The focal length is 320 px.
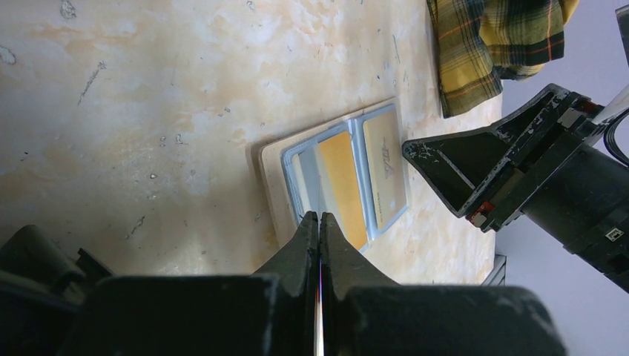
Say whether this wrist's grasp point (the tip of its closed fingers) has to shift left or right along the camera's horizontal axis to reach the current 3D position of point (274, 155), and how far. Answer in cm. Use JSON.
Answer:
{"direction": "left", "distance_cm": 2.4}

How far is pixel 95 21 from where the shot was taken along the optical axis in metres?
0.11

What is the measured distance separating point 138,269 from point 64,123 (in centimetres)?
6.2

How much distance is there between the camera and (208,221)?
0.500 feet

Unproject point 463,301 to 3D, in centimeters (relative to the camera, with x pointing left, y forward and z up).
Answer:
(-1.4, 3.1, -1.2)

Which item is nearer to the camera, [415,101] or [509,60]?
[415,101]

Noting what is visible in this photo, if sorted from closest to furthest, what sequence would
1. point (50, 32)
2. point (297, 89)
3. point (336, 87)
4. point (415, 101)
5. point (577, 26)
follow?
point (50, 32), point (297, 89), point (336, 87), point (415, 101), point (577, 26)

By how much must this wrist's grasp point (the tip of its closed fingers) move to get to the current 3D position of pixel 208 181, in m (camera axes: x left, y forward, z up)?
(0.053, 0.002, 0.018)

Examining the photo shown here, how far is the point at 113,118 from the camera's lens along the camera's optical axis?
4.71 inches

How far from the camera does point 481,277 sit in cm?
52.7

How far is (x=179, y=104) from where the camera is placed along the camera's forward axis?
0.452ft

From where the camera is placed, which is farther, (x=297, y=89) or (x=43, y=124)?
(x=297, y=89)

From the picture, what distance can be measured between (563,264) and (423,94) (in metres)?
0.50

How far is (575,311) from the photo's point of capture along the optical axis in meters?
0.58

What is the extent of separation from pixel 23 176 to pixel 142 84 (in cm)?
5.0

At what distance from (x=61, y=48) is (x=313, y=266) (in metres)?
0.11

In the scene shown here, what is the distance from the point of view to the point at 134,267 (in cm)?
12.9

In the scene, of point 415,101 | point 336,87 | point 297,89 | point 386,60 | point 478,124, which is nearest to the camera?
point 297,89

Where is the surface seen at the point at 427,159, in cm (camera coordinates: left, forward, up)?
(-8.7, 25.8, 1.5)

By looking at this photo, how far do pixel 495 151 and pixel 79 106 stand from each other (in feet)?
0.75

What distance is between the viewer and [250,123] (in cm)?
16.6

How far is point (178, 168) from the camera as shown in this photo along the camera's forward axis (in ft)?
0.46

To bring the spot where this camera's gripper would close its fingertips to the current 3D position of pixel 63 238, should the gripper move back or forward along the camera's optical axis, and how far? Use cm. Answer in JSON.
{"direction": "back", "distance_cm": 3.8}

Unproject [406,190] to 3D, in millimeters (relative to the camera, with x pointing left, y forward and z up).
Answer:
(-79, 290, -12)

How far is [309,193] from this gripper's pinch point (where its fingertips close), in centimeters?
4.2

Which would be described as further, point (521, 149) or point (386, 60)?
point (386, 60)

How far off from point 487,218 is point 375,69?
0.14 m
